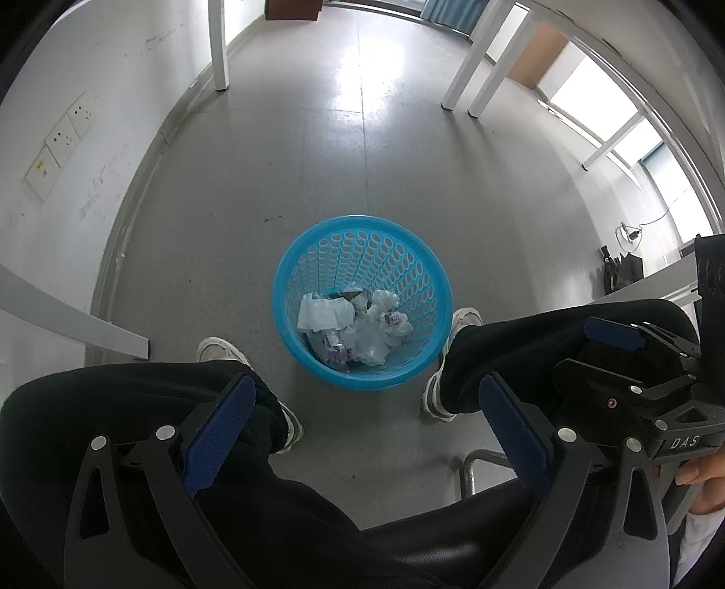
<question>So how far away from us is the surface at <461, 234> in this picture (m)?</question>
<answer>0.801 m</answer>
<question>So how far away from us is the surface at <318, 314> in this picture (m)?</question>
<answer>0.524 m</answer>
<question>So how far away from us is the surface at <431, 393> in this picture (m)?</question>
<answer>0.598 m</answer>
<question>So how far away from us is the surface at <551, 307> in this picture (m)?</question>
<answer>0.807 m</answer>
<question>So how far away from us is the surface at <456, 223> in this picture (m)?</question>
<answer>0.811 m</answer>
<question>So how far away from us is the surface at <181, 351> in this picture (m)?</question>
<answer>0.528 m</answer>
